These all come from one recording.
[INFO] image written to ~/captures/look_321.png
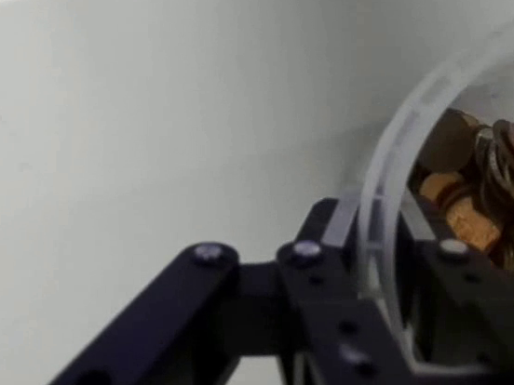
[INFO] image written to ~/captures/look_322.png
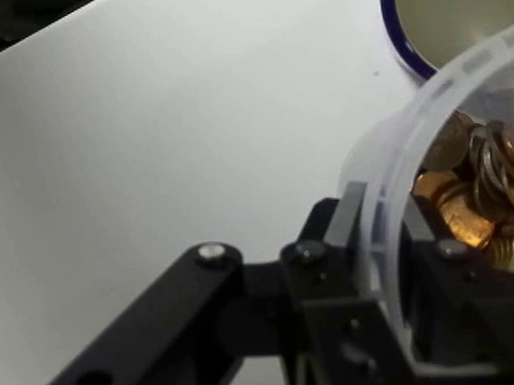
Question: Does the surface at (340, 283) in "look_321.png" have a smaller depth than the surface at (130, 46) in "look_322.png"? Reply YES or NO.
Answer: YES

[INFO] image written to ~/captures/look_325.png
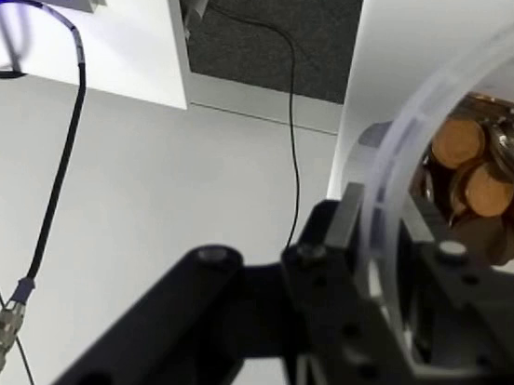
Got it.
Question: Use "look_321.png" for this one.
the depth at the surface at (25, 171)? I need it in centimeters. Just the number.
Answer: 27.4

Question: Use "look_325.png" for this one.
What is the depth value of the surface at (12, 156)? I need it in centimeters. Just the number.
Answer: 201.2

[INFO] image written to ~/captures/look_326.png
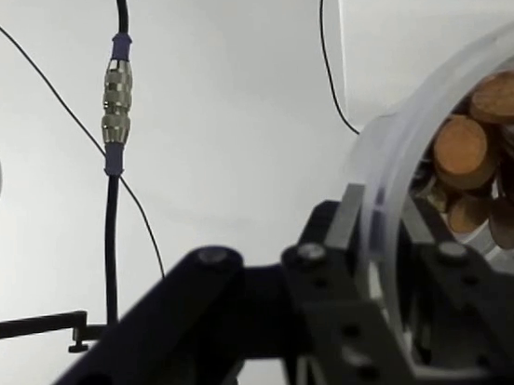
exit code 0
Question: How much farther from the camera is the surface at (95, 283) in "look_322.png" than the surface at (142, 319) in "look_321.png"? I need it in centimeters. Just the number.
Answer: 27.8

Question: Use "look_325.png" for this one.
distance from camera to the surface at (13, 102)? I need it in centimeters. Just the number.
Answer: 209.1

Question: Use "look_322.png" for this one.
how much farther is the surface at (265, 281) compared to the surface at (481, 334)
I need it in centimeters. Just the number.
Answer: 2.9

